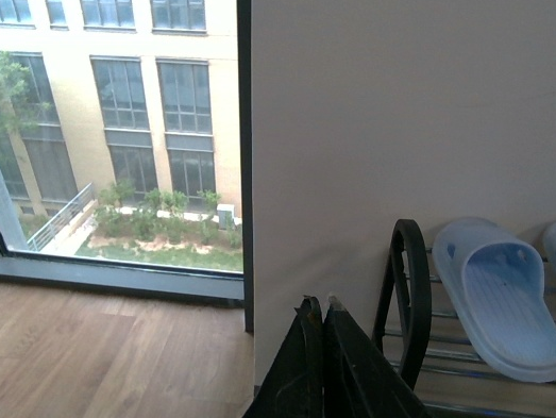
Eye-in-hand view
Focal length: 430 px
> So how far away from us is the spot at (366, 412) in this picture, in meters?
0.063
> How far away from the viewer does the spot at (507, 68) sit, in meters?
0.434
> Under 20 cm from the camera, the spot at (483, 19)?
no
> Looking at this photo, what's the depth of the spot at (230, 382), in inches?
34.9
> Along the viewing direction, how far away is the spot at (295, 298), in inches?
24.8
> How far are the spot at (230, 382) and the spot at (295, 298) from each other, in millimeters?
370
